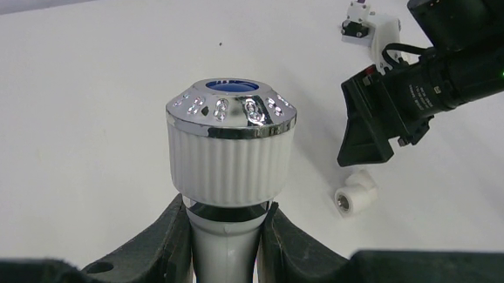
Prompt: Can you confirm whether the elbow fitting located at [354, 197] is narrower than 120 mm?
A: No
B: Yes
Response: B: Yes

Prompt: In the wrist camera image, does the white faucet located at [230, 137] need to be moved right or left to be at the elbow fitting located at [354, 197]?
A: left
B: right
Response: B: right

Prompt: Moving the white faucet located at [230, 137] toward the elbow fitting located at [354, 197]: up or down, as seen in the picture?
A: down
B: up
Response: A: down

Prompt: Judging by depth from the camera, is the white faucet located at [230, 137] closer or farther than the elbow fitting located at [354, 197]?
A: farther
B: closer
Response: B: closer

